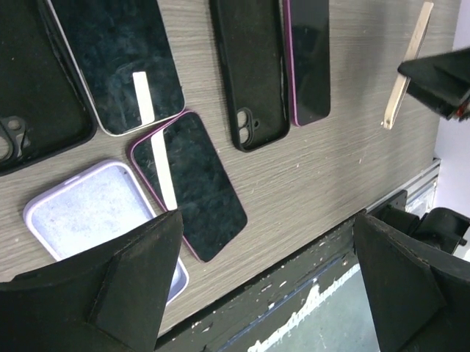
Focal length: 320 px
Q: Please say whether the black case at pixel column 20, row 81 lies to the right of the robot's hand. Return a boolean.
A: False
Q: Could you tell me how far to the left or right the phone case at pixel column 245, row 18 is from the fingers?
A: Best guess: 0.021 m left.
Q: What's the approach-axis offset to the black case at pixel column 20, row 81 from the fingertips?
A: The black case at pixel column 20, row 81: 0.085 m.
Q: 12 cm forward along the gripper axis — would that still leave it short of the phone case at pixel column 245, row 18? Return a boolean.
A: True
